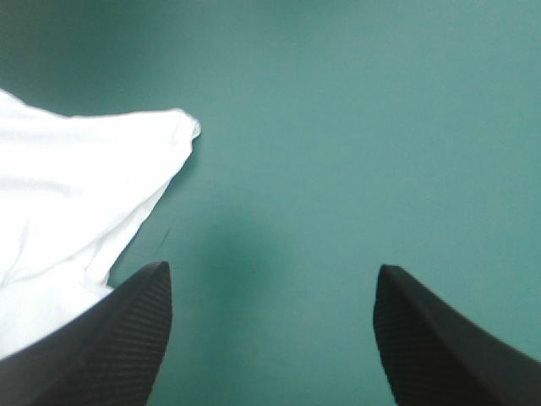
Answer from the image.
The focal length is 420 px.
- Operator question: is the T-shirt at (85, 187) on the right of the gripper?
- No
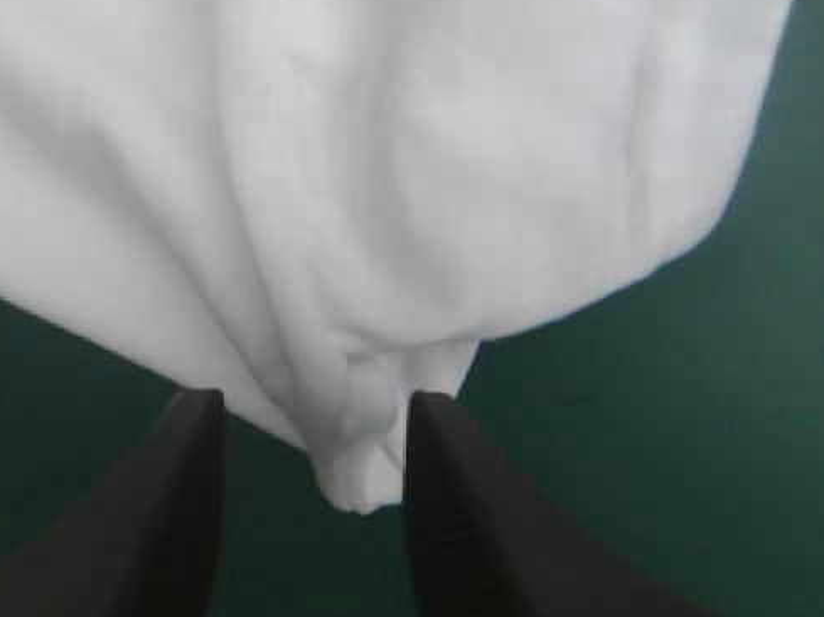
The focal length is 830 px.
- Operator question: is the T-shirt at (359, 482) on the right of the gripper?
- Yes
